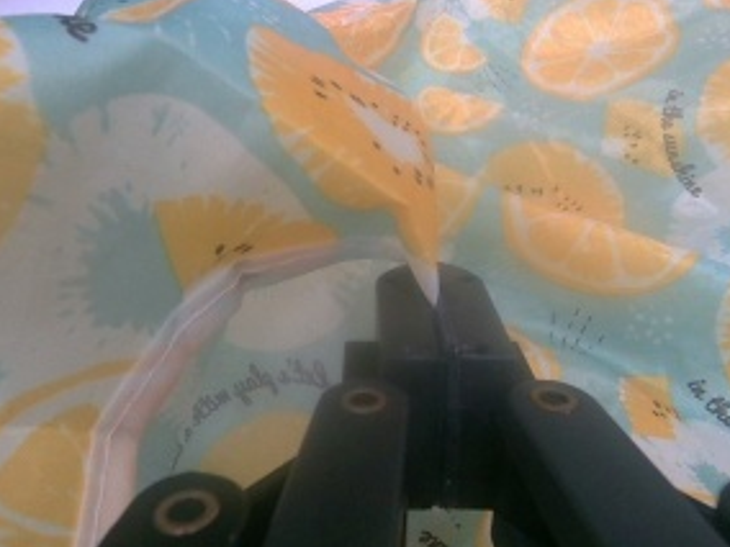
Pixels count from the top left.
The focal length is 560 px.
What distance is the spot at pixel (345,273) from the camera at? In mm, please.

124 millimeters

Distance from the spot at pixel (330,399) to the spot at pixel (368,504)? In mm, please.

19 millimeters

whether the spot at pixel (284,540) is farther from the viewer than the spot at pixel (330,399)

No

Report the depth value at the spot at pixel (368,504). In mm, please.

55 millimeters

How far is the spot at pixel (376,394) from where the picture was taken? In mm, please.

74 millimeters

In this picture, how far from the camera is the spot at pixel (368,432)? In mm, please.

66 millimeters

